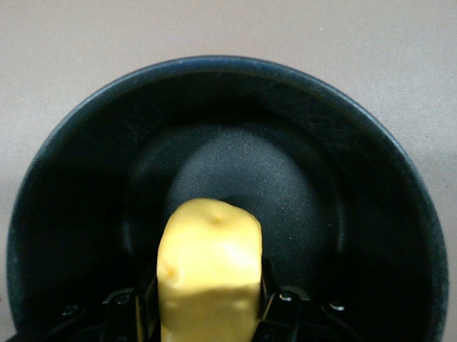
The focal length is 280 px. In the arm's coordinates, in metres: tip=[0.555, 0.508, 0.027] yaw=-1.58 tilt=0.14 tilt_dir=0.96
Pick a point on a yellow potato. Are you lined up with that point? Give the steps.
Yellow potato: pixel (208, 273)
Going straight down, the gripper lands at: (211, 272)
Gap right in the picture ≈ 0.005 m
Gap up in the picture ≈ 0.015 m
Picture right, in the arm's axes = (cos(yaw), sin(yaw)) = (cos(-1.58), sin(-1.58)) = (-0.009, -1.000)
Picture up, in the arm's axes = (-sin(yaw), cos(yaw)) = (1.000, -0.009)
Move = gap right × picture right + gap up × picture up = 0.005 × (-0.009, -1.000) + 0.015 × (1.000, -0.009) = (0.015, -0.005) m
New position = tip + move = (0.555, 0.508) + (0.015, -0.005) = (0.570, 0.503) m
Length of the move = √(0.015² + (-0.005)²) = 0.016 m
Lined up (within 0.02 m)? 0.016 < 0.02, so yes
